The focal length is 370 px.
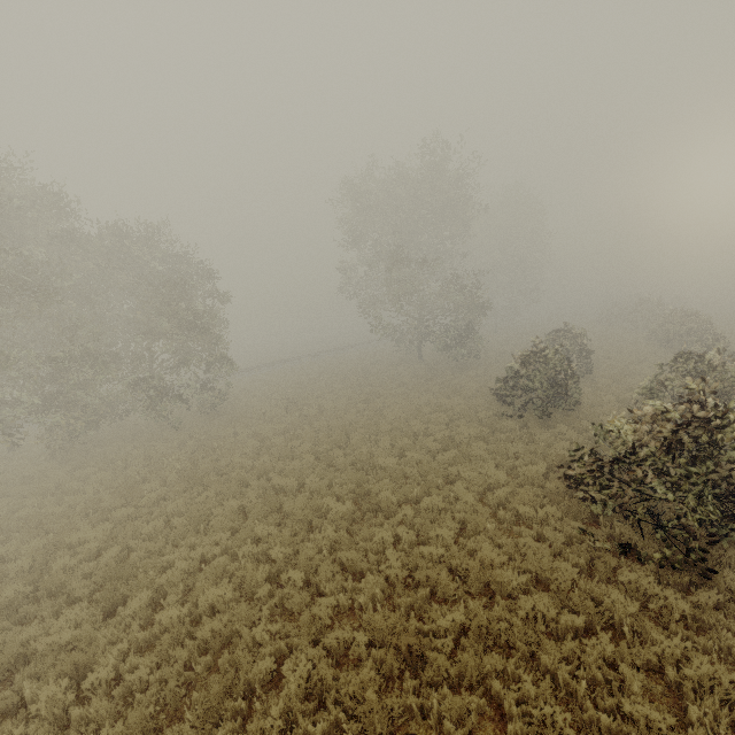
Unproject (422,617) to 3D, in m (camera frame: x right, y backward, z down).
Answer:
(1.09, -7.36, 5.00)

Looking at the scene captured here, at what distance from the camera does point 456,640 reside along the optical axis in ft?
22.2

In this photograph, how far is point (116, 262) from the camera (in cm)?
1984

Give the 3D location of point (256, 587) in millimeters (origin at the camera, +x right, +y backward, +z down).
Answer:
(-2526, -8375, 5012)

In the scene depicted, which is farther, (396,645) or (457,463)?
(457,463)

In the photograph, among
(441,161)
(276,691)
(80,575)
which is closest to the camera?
(276,691)

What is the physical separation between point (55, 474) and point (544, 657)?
19129 millimetres

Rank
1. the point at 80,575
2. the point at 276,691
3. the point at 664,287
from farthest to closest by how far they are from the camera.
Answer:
the point at 664,287 → the point at 80,575 → the point at 276,691

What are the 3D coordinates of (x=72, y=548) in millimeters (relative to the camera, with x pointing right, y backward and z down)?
(-8698, -10852, 5341)

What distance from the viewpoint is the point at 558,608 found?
6.91m

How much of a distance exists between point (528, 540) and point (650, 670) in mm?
2889

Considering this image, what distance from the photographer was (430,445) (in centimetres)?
1450

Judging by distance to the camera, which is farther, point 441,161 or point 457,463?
point 441,161

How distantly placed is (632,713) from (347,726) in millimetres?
3912

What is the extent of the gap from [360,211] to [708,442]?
27.2 meters

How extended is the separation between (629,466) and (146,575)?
11.4 m

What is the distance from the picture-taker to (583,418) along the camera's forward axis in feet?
52.8

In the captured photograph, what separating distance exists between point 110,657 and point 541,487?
1122 centimetres

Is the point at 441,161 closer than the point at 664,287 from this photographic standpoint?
Yes

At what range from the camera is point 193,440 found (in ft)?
60.7

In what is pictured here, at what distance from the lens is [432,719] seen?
5.40 m
